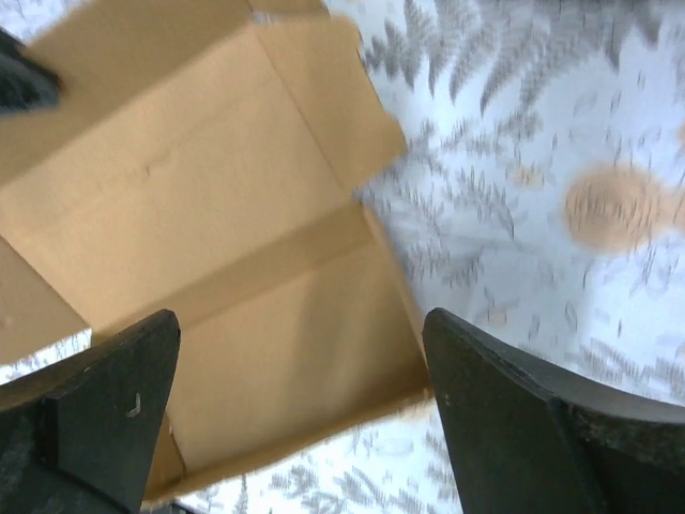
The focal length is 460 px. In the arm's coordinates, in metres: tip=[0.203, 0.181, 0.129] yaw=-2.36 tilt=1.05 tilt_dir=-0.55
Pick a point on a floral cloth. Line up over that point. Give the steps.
Floral cloth: at (561, 202)
Going straight down, the gripper lands at: (384, 319)
Error right in the image ≈ 0.094 m
Error up in the image ≈ 0.060 m
Image right, in the arm's axes = (cos(yaw), sin(yaw)) = (cos(-2.36), sin(-2.36)) = (-0.710, -0.704)
Image up, in the arm's axes = (-sin(yaw), cos(yaw)) = (0.704, -0.710)
Move = error right × image right + error up × image up = 0.094 × (-0.710, -0.704) + 0.060 × (0.704, -0.710) = (-0.025, -0.109) m
Target = tip + move = (0.203, 0.181) + (-0.025, -0.109) = (0.178, 0.072) m
Distance to move = √((-0.025)² + (-0.109)²) = 0.112 m
Lined up before the move (within 0.02 m)? 0.112 ≥ 0.02, so no
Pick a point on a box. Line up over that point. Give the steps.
Box: at (157, 195)
Going straight down, the gripper lands at: (384, 319)
Error right in the image ≈ -0.095 m
Error up in the image ≈ 0.062 m
Image right, in the arm's axes = (cos(yaw), sin(yaw)) = (cos(-2.36), sin(-2.36)) = (-0.710, -0.704)
Image up, in the arm's axes = (-sin(yaw), cos(yaw)) = (0.704, -0.710)
Move = error right × image right + error up × image up = -0.095 × (-0.710, -0.704) + 0.062 × (0.704, -0.710) = (0.111, 0.023) m
Target = tip + move = (0.203, 0.181) + (0.111, 0.023) = (0.314, 0.204) m
Distance to move = √(0.111² + 0.023²) = 0.113 m
Lined up before the move (within 0.02 m)? 0.113 ≥ 0.02, so no
